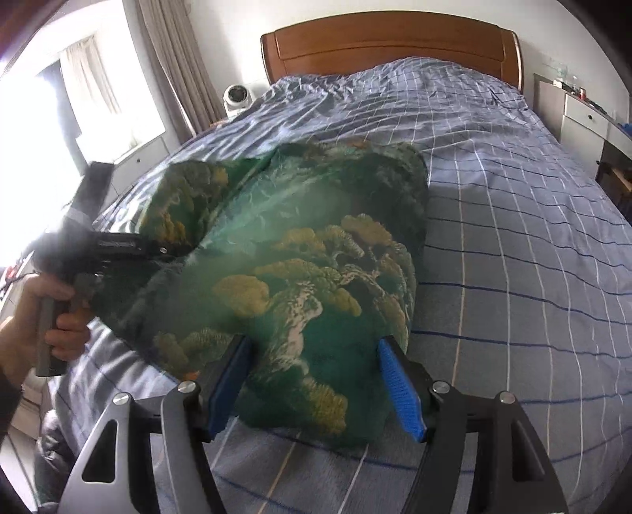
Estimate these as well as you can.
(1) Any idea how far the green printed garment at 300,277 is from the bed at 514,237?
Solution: ~0.228 m.
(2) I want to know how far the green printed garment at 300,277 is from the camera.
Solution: ~0.134 m.
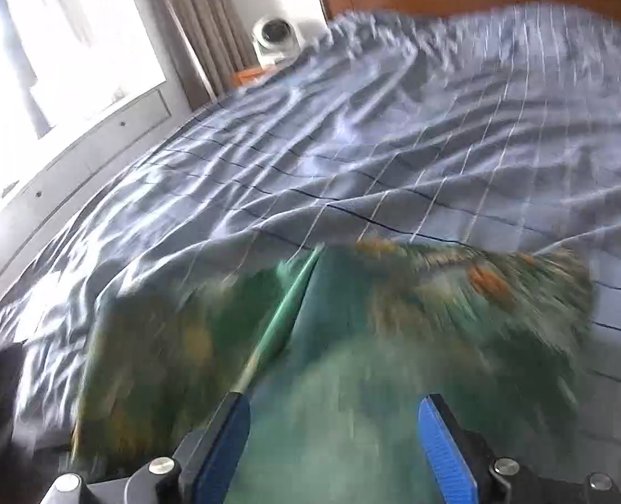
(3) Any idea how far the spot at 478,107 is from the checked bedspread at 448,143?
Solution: ~0.187 m.
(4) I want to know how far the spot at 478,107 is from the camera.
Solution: ~0.539 m.
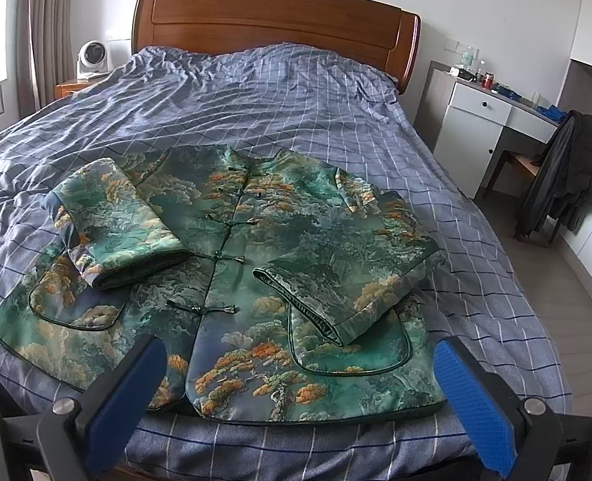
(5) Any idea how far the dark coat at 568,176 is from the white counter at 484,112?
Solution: ~0.623 m.
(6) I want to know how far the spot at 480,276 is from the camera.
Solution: ~0.522 m.
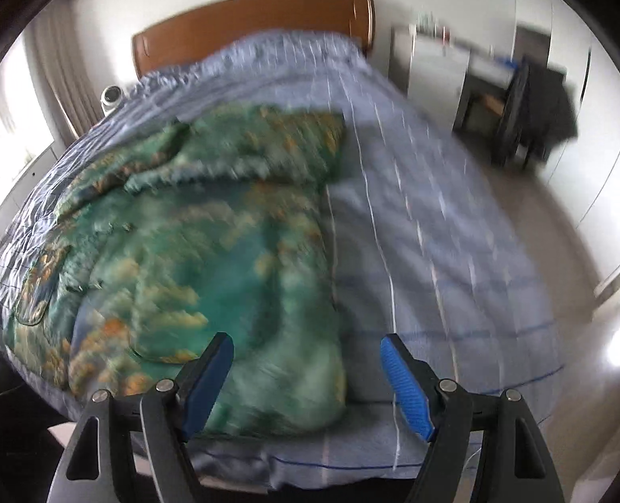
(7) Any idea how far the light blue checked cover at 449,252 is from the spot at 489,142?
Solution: ~2.152 m.
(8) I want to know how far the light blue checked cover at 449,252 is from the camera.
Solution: ~0.224 m.
